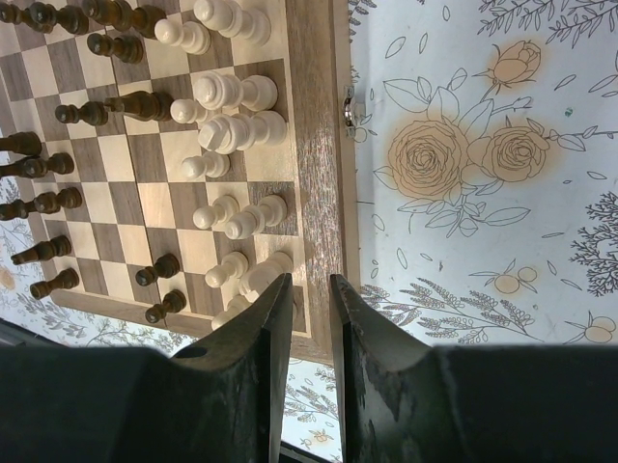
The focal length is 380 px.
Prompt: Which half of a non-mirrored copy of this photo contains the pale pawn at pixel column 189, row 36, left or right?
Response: Left.

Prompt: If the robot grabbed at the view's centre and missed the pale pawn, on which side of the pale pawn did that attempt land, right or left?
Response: Right.

